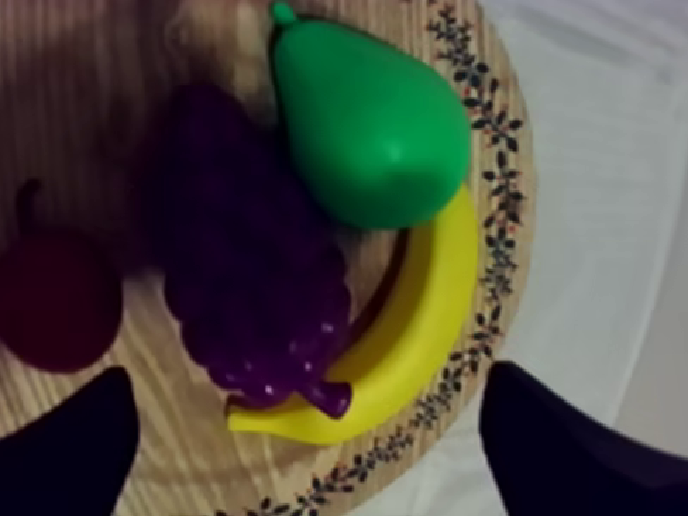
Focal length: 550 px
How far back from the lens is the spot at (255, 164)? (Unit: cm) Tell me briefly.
Approximately 16.3 centimeters.

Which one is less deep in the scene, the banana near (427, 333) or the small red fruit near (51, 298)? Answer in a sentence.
That would be the small red fruit.

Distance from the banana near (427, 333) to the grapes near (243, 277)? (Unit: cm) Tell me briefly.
Roughly 8.4 centimeters in a straight line.

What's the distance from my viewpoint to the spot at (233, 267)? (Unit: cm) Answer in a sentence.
That's 15.9 centimeters.

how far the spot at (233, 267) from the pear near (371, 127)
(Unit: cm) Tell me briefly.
Somewhere around 5.7 centimeters.

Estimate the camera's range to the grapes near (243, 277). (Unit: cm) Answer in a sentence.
The camera is 16.0 centimeters from the grapes near (243, 277).

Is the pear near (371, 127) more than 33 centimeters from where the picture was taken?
nope

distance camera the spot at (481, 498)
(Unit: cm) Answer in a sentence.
I'd estimate 32.2 centimeters.

